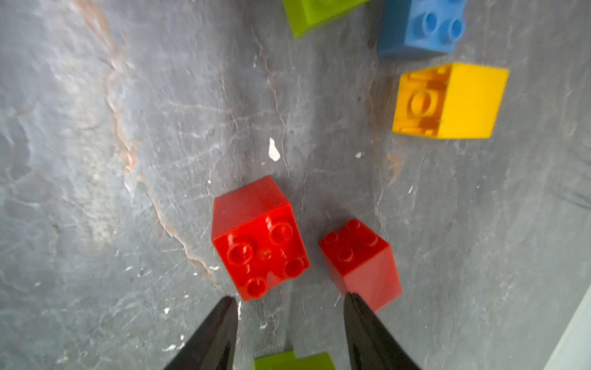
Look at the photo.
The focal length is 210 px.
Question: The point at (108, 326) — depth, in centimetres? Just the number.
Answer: 10.9

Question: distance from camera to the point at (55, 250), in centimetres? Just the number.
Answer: 9.1

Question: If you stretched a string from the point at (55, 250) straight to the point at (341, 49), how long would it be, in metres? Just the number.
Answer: 0.162

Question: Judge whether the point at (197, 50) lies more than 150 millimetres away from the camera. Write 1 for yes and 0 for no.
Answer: 0

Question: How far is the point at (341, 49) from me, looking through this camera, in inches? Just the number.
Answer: 4.3

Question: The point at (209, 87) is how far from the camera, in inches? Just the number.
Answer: 3.7

